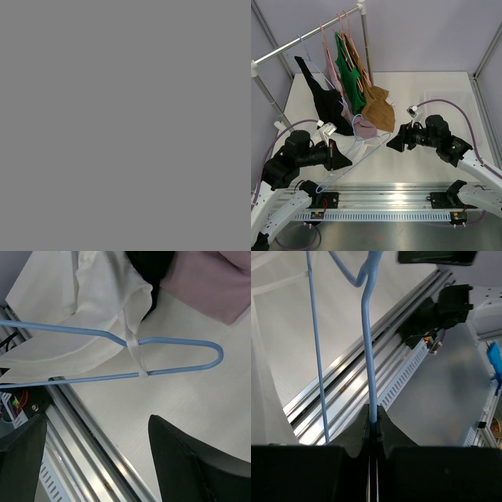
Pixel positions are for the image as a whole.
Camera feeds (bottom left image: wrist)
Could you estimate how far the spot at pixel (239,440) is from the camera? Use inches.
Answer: Roughly 11.7 inches.
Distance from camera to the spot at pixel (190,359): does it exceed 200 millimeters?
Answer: Yes.
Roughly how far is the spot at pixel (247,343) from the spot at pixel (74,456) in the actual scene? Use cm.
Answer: Roughly 30.5 centimeters.
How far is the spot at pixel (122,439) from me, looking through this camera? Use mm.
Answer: Roughly 376 millimeters.
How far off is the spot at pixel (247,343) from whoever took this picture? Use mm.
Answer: Roughly 318 millimeters.
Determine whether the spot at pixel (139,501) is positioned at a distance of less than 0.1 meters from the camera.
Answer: No.
